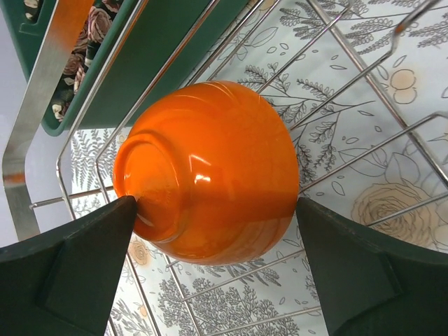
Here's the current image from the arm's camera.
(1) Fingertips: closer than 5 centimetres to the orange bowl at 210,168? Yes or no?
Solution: yes
